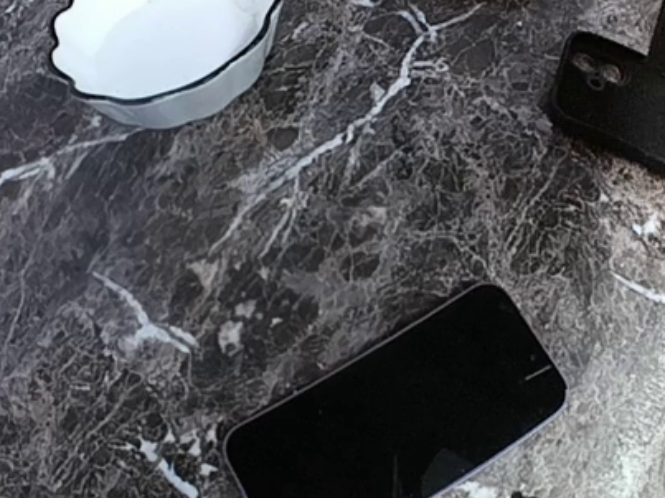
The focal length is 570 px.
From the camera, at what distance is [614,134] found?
11.25 inches

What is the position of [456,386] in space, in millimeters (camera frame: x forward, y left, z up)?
(240, -55, -60)

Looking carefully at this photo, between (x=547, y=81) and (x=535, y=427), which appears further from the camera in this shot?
(x=547, y=81)

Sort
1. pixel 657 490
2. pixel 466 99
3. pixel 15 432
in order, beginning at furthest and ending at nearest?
pixel 466 99 → pixel 15 432 → pixel 657 490

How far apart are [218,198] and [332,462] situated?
145mm

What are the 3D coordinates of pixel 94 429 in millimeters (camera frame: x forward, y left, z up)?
(246, 112, -88)

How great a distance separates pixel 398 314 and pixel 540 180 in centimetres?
10.5

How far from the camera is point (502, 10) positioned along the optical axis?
33.1 cm

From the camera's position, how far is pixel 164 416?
0.248m

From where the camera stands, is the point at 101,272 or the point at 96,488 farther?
the point at 101,272

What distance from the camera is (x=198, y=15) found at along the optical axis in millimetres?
330

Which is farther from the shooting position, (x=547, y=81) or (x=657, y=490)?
(x=547, y=81)

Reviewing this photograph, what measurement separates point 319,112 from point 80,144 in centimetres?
14.3

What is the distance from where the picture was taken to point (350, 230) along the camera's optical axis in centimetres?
27.9

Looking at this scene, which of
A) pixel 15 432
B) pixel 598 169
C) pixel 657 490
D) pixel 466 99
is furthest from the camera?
pixel 466 99

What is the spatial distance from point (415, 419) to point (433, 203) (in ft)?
0.352

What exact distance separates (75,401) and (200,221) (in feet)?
0.368

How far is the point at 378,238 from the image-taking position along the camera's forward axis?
27.7 centimetres

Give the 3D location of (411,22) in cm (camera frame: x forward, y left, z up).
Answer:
(33.0, -5.1, 13.9)

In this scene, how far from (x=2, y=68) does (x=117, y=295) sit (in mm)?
211

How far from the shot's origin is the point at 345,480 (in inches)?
8.96

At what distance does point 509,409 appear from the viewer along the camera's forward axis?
0.236 meters

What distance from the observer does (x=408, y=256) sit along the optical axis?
27.3 centimetres
